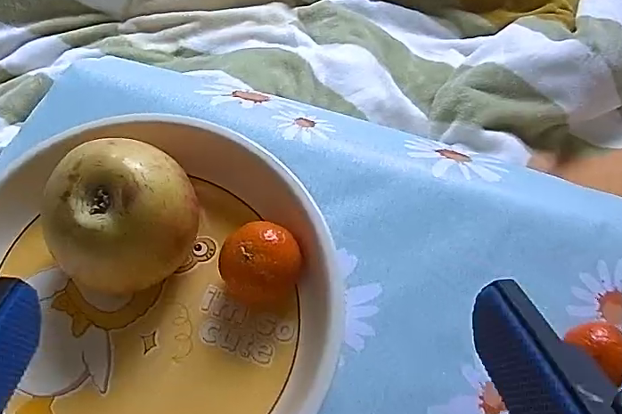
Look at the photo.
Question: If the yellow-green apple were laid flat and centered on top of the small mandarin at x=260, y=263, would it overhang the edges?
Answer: yes

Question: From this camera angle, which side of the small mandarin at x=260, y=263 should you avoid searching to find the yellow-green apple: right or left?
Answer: right

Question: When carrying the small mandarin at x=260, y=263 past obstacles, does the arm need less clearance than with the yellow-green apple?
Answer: yes

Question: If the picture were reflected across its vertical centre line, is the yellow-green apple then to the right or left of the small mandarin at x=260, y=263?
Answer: right

